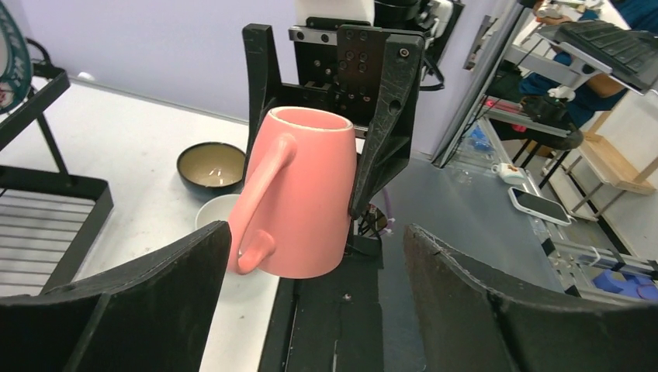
The axial distance from the jaws to the pink mug is 0.038 m.
Lining my fingers up with the pink mug takes a sideways move of 0.019 m left.
